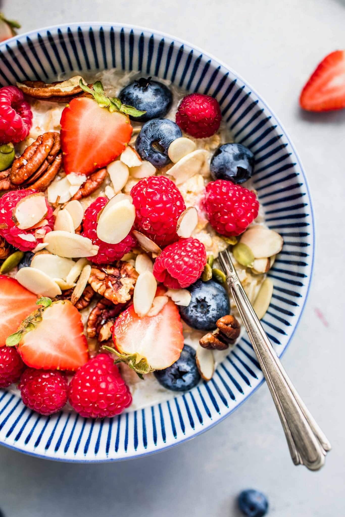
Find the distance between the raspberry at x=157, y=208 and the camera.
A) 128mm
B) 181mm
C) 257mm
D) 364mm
C
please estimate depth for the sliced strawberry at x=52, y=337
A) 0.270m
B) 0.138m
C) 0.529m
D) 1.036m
A
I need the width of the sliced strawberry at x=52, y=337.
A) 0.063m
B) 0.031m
B
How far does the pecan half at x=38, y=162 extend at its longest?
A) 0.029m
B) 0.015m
A
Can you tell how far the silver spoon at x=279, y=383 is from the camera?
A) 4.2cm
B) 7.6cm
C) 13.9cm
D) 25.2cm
D
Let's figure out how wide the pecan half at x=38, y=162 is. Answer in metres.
0.017m.
